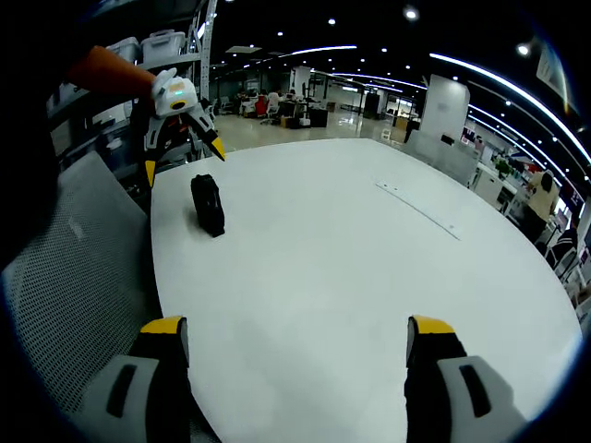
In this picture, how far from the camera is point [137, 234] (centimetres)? Approximately 28 centimetres.
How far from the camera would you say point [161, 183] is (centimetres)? Approximately 47 centimetres.
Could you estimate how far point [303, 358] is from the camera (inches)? Approximately 7 inches.
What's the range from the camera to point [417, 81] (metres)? Approximately 3.71 metres.
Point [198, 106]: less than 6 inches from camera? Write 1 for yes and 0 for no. 0
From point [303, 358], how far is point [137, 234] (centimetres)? Approximately 35 centimetres.
